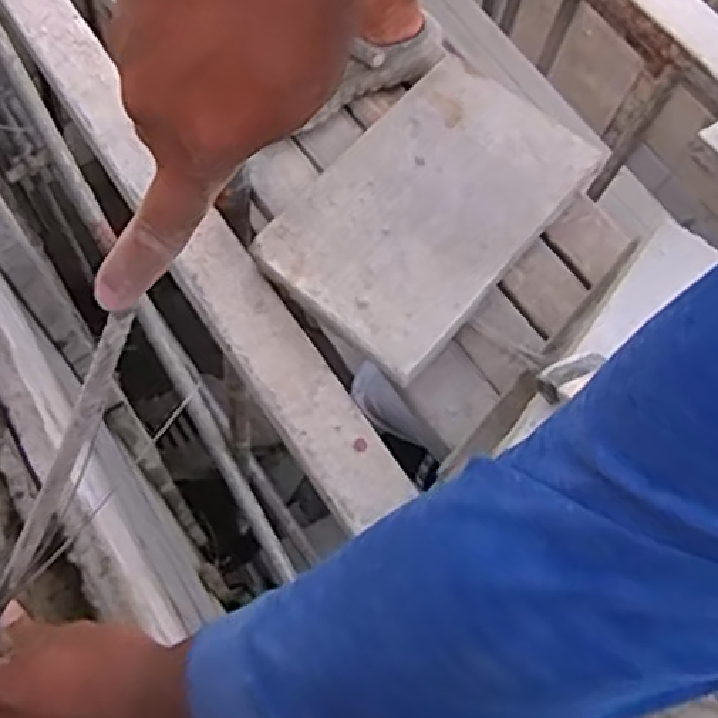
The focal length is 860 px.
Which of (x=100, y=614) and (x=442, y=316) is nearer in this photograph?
(x=100, y=614)

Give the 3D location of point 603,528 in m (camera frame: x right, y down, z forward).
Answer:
(0.066, 0.044, 0.254)

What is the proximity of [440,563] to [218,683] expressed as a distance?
0.458ft

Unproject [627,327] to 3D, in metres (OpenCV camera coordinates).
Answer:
(0.238, -0.035, 0.796)

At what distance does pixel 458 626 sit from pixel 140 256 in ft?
0.534

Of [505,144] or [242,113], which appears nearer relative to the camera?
[242,113]

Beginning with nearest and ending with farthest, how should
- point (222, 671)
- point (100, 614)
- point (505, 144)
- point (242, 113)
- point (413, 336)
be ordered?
point (242, 113) < point (222, 671) < point (100, 614) < point (413, 336) < point (505, 144)

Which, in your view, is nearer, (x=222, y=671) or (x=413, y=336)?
(x=222, y=671)

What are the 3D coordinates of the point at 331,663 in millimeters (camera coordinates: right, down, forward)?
(-11, 103, 324)

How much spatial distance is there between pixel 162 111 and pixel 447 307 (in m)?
0.624

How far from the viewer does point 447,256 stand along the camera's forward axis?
88.8 cm

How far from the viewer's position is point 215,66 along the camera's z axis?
251 millimetres

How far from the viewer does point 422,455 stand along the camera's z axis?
7.397ft

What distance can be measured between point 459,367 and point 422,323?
0.226 feet

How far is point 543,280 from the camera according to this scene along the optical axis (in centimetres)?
94.1

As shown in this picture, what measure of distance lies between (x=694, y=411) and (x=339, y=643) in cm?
15.9

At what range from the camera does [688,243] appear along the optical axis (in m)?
0.842

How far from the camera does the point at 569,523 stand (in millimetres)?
263

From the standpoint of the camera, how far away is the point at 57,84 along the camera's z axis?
983mm

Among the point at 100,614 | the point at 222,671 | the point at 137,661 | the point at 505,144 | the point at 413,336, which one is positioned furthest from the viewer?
the point at 505,144

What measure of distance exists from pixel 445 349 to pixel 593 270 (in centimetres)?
19.5

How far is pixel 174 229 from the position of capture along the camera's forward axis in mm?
299

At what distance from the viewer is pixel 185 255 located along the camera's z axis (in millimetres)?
908
